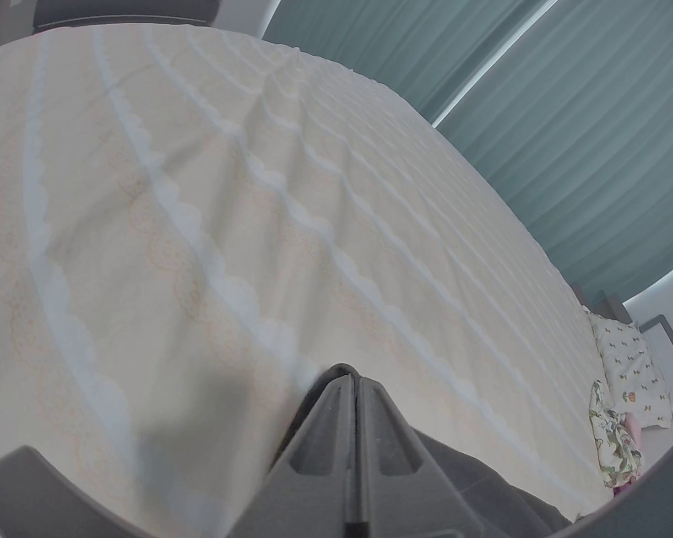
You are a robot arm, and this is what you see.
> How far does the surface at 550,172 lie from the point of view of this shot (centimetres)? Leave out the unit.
97.3
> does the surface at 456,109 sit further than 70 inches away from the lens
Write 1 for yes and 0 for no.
0
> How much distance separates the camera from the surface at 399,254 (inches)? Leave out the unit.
8.2
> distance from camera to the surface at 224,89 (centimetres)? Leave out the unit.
20.7
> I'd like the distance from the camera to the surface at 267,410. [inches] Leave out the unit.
3.7
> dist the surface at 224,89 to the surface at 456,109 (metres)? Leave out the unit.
1.402
